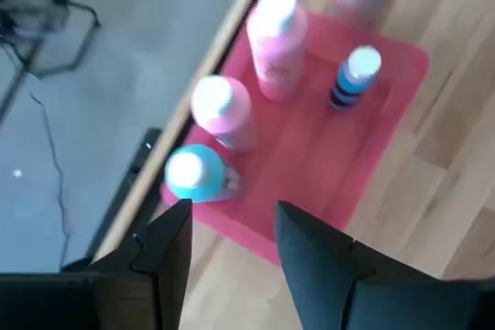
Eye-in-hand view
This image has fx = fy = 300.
When the wrist drifts right in the image from above the teal bottle at pixel (197, 174), is it going toward or away from the tiny blue bottle at pixel (355, 78)?
A) toward
B) away from
A)
To reach the teal bottle at pixel (197, 174) starting at the tiny blue bottle at pixel (355, 78), which would be the wrong way to move in the image, right or left?
A) right
B) left
A)
